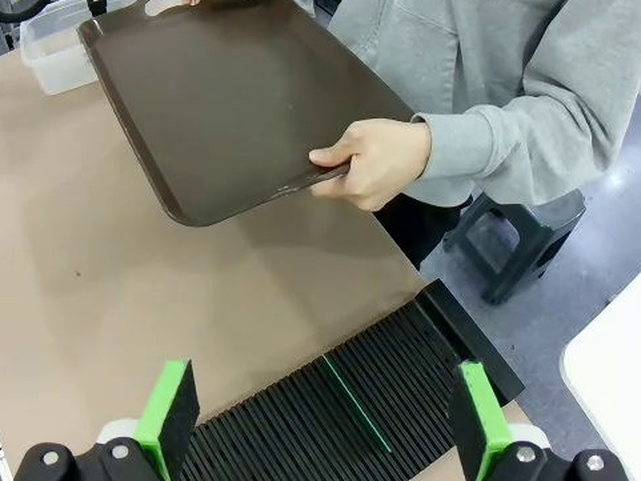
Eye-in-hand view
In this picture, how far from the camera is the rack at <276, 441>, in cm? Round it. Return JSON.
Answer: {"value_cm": 50}
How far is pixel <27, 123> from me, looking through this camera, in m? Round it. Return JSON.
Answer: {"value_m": 0.72}
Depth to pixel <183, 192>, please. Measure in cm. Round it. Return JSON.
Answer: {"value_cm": 45}
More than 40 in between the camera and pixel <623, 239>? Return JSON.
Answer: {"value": true}
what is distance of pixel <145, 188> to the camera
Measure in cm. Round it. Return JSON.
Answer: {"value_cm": 68}
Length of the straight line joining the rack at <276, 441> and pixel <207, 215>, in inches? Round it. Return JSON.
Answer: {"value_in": 10}
